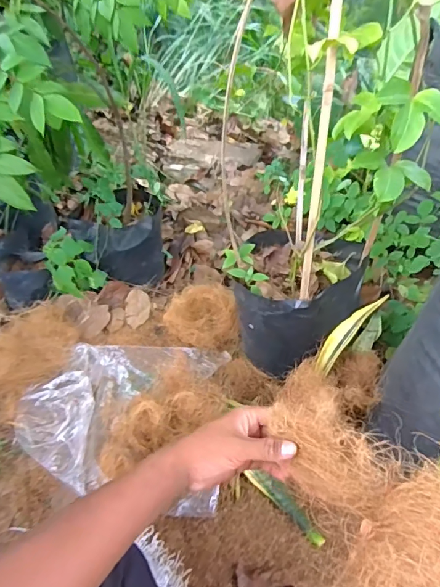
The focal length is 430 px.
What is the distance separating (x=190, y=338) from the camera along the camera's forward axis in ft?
2.840

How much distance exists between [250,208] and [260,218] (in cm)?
4.6

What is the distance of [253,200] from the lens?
1175mm

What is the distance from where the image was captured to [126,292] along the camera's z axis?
0.968 metres

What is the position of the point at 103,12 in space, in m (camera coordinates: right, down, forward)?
(-0.214, -0.509, 0.812)

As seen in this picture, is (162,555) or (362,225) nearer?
(162,555)

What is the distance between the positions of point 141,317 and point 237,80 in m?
1.360

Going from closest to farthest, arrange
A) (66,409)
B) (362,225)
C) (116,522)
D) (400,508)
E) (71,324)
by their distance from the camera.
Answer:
(400,508)
(116,522)
(362,225)
(66,409)
(71,324)

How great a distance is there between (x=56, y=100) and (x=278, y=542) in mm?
707

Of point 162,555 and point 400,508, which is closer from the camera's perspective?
point 400,508

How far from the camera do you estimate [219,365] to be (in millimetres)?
836

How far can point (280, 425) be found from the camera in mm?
443

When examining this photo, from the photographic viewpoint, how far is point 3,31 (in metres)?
0.622

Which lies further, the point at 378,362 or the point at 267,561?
the point at 378,362

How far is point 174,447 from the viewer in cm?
43.1

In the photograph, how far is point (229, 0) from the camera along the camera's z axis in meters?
2.120

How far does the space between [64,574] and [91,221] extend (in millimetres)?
719

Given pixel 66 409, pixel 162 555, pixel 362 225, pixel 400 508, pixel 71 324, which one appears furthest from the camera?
pixel 71 324

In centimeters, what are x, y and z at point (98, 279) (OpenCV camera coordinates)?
(-25.6, -2.8, 89.8)

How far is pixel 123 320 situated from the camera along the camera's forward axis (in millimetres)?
944

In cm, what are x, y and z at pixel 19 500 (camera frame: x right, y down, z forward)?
(-32.7, 33.9, 67.0)

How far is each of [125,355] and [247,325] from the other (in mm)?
271

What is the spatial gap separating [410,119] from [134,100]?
4.879ft
